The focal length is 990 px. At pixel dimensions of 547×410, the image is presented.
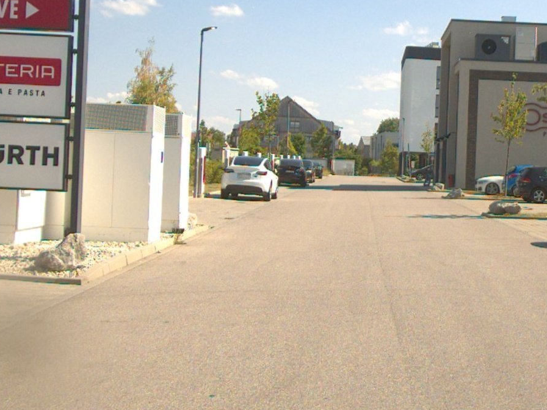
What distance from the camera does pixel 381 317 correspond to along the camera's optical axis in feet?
32.3

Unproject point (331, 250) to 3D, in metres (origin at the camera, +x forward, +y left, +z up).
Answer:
(17.01, -1.00, -0.74)

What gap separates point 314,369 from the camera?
24.4ft

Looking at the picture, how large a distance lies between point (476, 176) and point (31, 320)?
151 feet

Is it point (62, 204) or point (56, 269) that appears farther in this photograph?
point (62, 204)

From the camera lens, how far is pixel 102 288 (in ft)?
39.6

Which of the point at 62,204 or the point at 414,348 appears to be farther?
the point at 62,204

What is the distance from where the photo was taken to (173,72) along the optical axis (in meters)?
77.6

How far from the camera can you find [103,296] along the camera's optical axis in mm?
11412

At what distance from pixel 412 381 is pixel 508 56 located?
50345mm

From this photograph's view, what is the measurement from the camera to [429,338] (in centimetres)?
883

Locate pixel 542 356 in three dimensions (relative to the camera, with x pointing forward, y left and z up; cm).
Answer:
(791, -219, -118)

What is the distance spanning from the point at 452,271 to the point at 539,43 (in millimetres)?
45903

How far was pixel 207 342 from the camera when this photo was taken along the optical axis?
28.1 ft

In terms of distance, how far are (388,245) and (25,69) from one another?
7.15m

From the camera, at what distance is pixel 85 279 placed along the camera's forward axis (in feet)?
41.4

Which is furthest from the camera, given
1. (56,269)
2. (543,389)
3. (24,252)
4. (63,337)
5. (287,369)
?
(24,252)

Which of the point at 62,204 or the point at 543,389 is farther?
the point at 62,204

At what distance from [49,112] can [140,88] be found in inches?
2533

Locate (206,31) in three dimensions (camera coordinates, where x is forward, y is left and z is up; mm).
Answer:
(37127, 2503, 6195)

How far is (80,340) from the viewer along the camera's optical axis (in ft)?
28.3

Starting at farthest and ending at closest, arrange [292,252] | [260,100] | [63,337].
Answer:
[260,100], [292,252], [63,337]

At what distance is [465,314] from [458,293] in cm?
133
